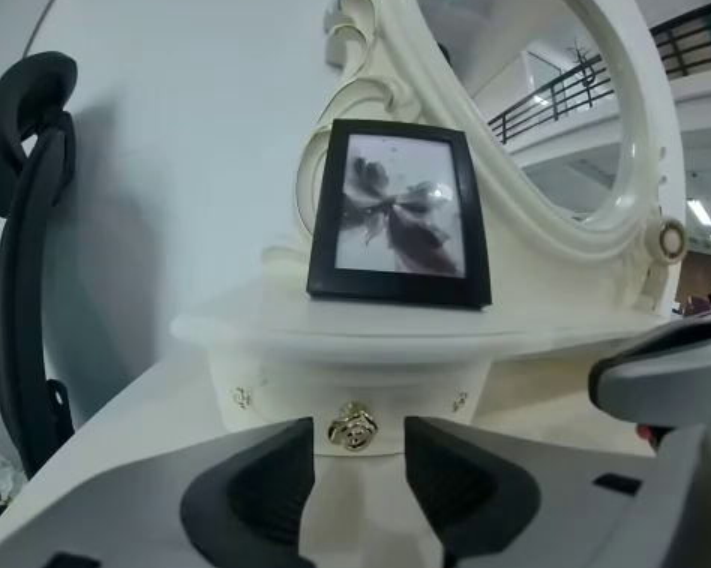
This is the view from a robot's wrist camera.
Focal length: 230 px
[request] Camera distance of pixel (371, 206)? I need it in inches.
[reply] 6.1
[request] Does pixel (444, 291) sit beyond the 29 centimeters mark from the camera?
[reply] no
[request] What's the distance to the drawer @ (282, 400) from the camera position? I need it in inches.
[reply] 4.1
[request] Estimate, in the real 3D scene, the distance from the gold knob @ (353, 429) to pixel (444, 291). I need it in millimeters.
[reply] 96
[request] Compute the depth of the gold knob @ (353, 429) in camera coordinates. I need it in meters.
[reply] 0.101
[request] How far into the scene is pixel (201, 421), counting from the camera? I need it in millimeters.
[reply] 139
